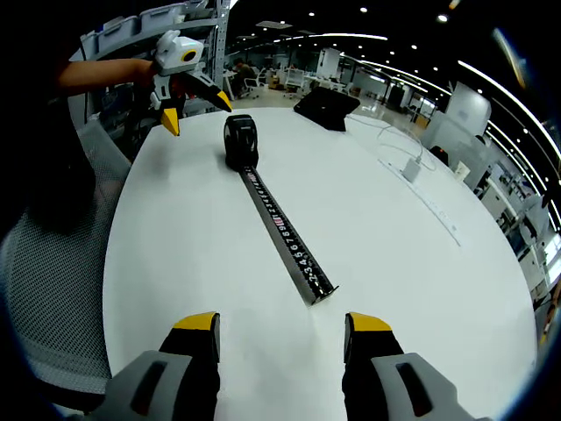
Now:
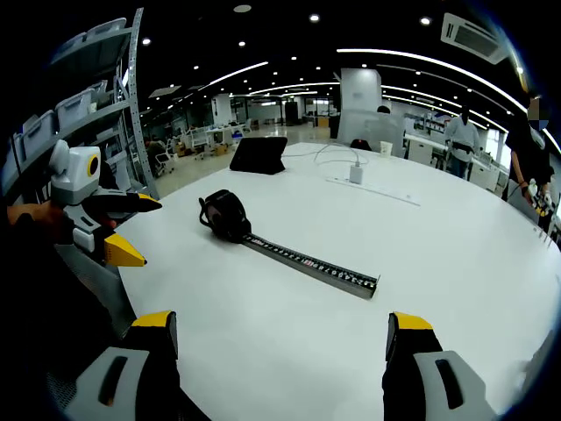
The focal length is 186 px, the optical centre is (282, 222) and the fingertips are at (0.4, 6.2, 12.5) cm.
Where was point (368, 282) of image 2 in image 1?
[321, 284]
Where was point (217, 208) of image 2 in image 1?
[230, 129]
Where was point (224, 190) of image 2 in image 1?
[247, 115]
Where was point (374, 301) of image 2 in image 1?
[314, 310]
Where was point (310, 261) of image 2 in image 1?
[281, 221]
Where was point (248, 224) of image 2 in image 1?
[255, 158]
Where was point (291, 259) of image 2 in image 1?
[266, 207]
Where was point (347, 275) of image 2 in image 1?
[305, 260]
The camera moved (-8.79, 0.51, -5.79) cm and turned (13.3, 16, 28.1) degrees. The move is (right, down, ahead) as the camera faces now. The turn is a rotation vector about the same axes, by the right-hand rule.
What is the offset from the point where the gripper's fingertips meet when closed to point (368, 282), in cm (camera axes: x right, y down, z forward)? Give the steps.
Same point in image 1: (321, 284)
Lens distortion: too large to triangulate
Estimated depth ≈ 21.7 cm
Right of the camera ≈ 11.3 cm
Down from the camera ≈ 7.8 cm
From the fingertips = (right, down, depth) - fingertips = (11.3, 7.8, 21.7) - (0.4, 6.2, 12.5) = (10.9, 1.6, 9.2) cm
Would the fingertips close on that exact spot? no
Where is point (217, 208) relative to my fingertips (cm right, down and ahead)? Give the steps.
Same point in image 1: (230, 129)
Lens distortion: too large to triangulate
Estimated depth ≈ 30.3 cm
Right of the camera ≈ -11.1 cm
Down from the camera ≈ -2.5 cm
From the fingertips = (right, down, depth) - fingertips = (-11.1, -2.5, 30.3) - (0.4, 6.2, 12.5) = (-11.5, -8.7, 17.8) cm
Would the fingertips close on that exact spot? no
